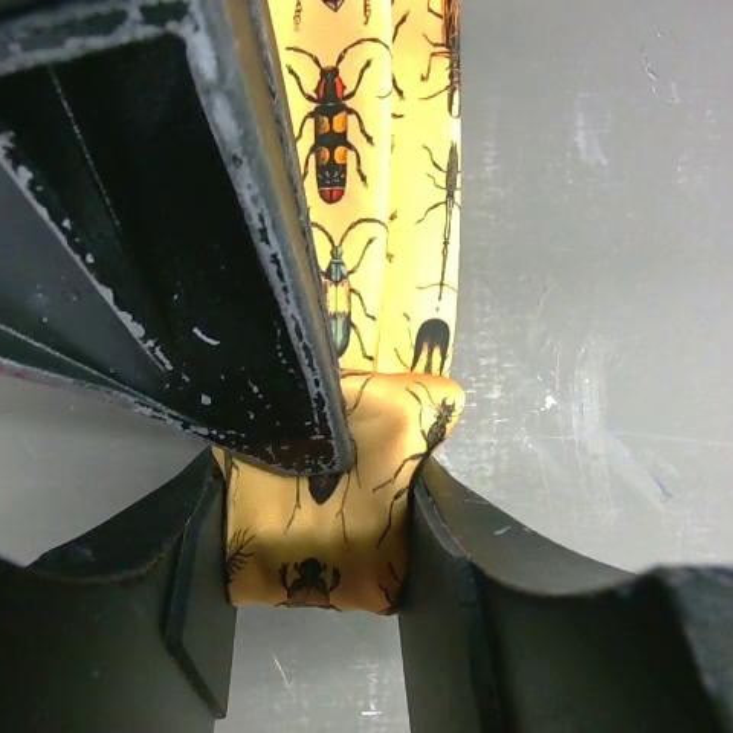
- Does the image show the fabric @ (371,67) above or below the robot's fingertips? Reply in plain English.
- The fabric @ (371,67) appears above the robot's fingertips in the image.
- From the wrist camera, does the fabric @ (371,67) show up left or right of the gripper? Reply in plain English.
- Hmm, right.
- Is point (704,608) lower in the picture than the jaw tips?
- Yes.
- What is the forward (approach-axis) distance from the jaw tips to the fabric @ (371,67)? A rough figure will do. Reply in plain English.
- 6 cm along the approach axis.
